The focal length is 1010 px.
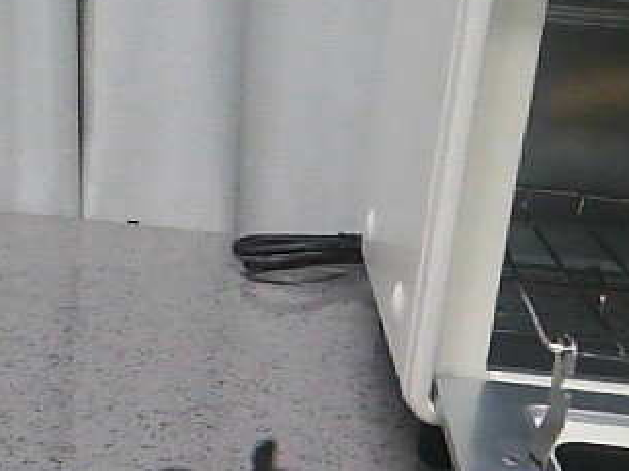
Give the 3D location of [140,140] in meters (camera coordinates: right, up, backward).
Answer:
(-0.114, 0.063, -0.657)

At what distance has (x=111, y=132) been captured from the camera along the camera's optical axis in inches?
25.69

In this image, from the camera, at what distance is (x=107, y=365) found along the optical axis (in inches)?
17.37

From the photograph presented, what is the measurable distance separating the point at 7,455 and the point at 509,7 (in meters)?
0.229

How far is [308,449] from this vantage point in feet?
1.264

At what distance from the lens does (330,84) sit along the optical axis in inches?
26.61

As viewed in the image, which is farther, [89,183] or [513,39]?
[89,183]

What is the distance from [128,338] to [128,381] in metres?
0.051

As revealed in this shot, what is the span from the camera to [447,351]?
14.02 inches

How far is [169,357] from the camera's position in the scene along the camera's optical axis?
0.459m

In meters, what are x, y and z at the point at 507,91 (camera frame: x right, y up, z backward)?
(0.060, 0.046, -0.328)

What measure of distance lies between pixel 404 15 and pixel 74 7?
24.9 cm

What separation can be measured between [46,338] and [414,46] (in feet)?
0.700

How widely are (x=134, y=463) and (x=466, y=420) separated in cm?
12.0

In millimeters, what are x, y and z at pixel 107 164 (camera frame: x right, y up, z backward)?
(-136, 47, -658)

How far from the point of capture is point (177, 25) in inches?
25.21

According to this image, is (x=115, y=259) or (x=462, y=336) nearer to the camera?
(x=462, y=336)

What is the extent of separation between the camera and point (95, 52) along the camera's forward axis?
0.640 m

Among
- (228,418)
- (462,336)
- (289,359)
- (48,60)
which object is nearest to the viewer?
(462,336)

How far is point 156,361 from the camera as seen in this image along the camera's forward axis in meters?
0.452

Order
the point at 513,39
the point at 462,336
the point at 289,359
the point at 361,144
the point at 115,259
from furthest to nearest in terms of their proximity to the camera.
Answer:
the point at 361,144, the point at 115,259, the point at 289,359, the point at 462,336, the point at 513,39

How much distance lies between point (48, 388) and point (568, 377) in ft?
0.674
